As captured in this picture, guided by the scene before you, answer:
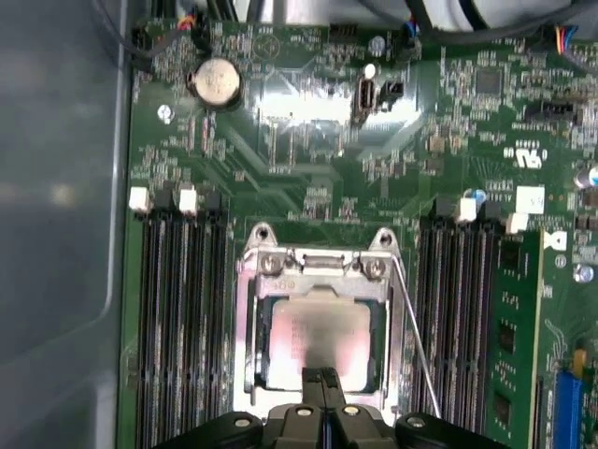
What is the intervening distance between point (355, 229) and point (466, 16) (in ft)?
0.38

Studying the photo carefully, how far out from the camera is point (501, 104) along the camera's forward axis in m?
0.17

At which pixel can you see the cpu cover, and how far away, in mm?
(322, 283), 161 mm

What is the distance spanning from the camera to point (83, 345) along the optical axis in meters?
0.14

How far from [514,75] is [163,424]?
0.743 ft

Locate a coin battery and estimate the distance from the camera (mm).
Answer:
(216, 83), 162 mm

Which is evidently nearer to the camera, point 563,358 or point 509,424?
point 509,424

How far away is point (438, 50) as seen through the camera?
0.551 ft

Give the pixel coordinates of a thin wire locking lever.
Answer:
(421,354)

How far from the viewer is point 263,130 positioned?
16.8 cm

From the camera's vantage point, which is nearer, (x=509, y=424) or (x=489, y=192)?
(x=509, y=424)

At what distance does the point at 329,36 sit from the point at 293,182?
0.07m

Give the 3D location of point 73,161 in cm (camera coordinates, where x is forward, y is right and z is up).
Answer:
(13.2, -8.1, 2.4)

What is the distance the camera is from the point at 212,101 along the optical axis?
0.531 ft

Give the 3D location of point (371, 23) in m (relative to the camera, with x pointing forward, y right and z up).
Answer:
(0.168, 0.033, 0.094)

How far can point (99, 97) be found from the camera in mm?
147

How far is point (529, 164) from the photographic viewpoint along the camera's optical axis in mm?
169

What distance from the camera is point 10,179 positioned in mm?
103

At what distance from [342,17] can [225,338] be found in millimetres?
163
